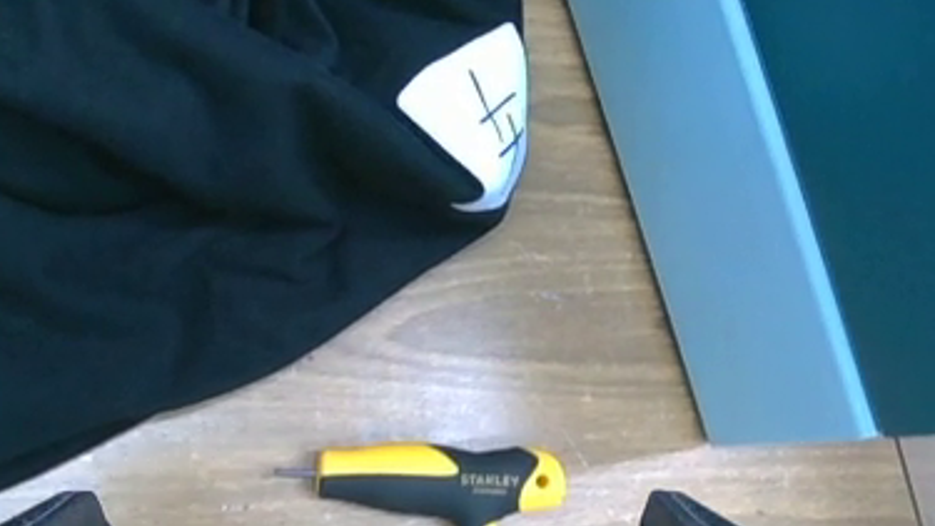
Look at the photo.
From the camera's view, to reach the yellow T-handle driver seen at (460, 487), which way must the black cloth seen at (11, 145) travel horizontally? right
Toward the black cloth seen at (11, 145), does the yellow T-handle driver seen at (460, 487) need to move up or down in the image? up
